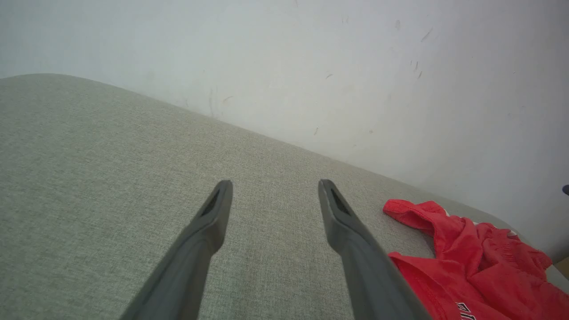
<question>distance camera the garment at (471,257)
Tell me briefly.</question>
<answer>Approximately 24.0 centimetres.</answer>
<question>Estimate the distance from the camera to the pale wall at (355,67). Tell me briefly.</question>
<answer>That's 46.1 centimetres.</answer>
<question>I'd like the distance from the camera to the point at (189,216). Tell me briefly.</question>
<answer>Around 19.5 centimetres.</answer>
